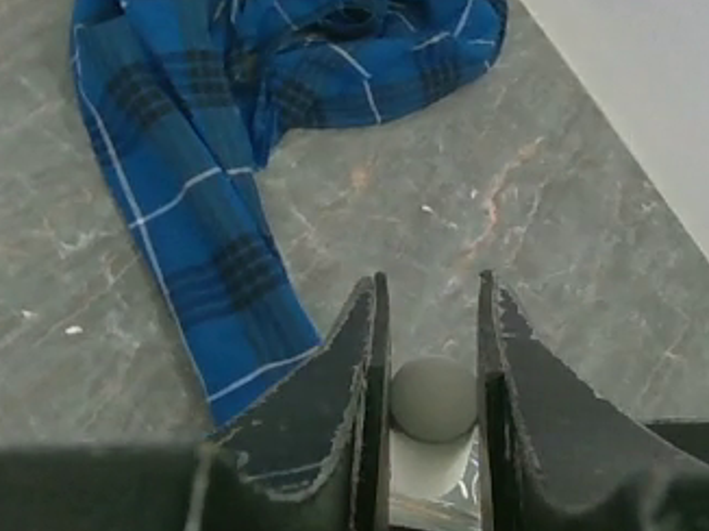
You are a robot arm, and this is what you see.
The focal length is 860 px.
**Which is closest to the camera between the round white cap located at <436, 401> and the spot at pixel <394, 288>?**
The round white cap located at <436, 401>

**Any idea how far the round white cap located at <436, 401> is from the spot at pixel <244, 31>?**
48.4 cm

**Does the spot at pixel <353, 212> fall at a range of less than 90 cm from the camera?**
Yes

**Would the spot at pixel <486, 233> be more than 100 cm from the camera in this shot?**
No

